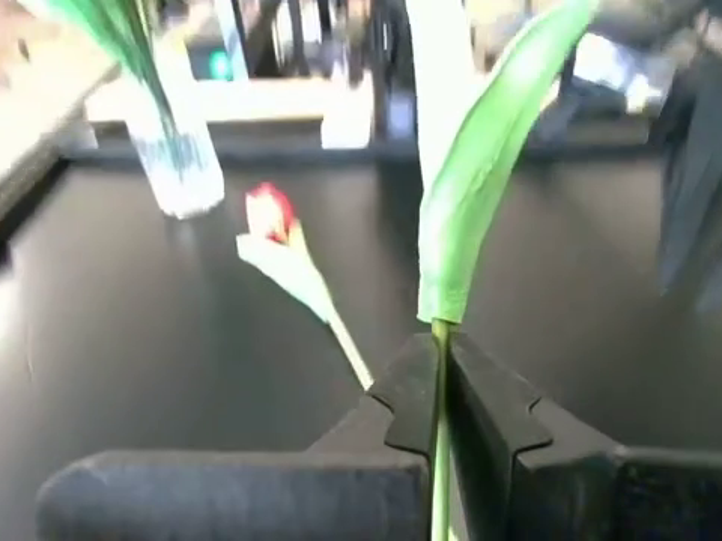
How much deeper does the surface at (x=21, y=26) sit in the image than the surface at (x=489, y=370) (m)? Return JSON.

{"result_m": 3.645}

Which has the lower depth value, the surface at (x=89, y=120) or the long leaf at (x=494, y=151)? Return JSON.

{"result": "long leaf at (x=494, y=151)"}

Give the depth of the surface at (x=403, y=331) relative to the camera. [m] Return JSON.

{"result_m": 0.346}

Who's farther from the camera here, the surface at (x=184, y=359) or the surface at (x=163, y=92)? Return JSON.

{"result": "surface at (x=163, y=92)"}

Camera distance of the surface at (x=605, y=185) (m)? Return JSON.

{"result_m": 0.459}

